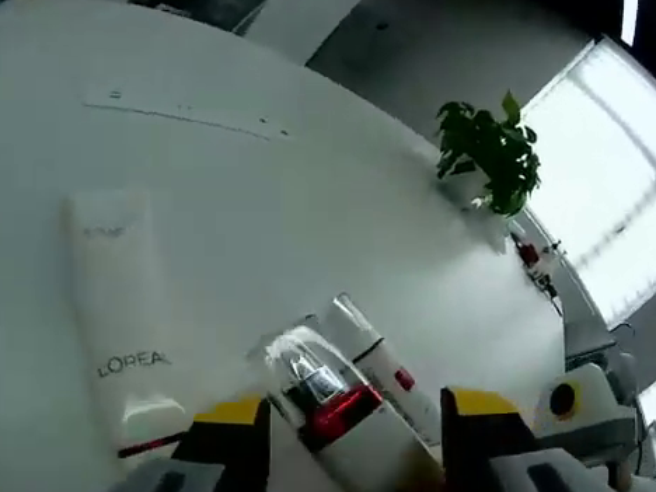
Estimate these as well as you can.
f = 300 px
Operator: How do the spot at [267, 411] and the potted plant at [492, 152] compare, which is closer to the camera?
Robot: the spot at [267, 411]
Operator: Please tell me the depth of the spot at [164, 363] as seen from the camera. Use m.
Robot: about 0.103m
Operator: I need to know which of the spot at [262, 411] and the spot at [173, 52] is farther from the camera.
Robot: the spot at [173, 52]
